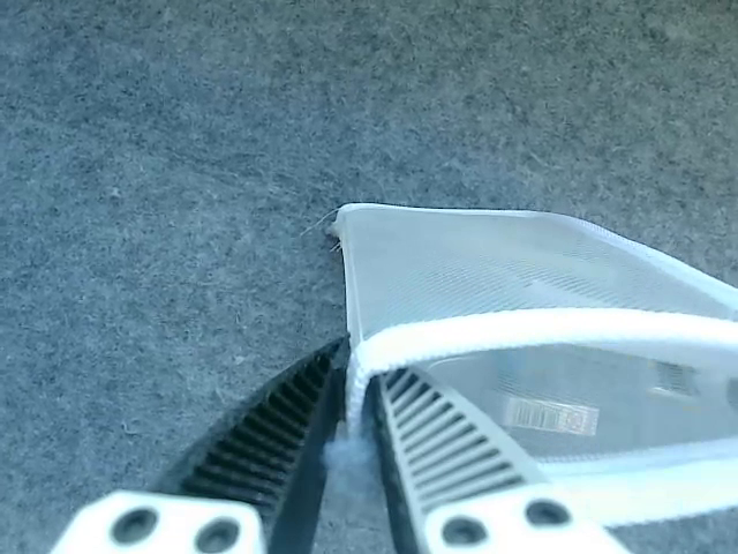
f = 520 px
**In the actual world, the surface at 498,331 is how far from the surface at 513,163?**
20.5 centimeters

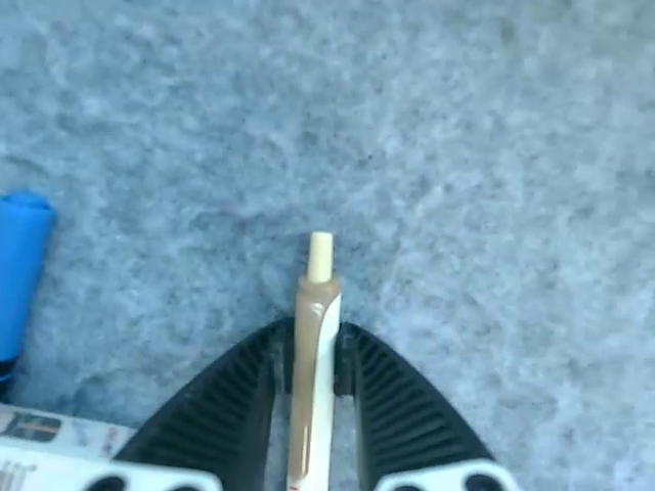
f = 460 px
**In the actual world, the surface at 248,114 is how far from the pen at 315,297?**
5.2 centimeters

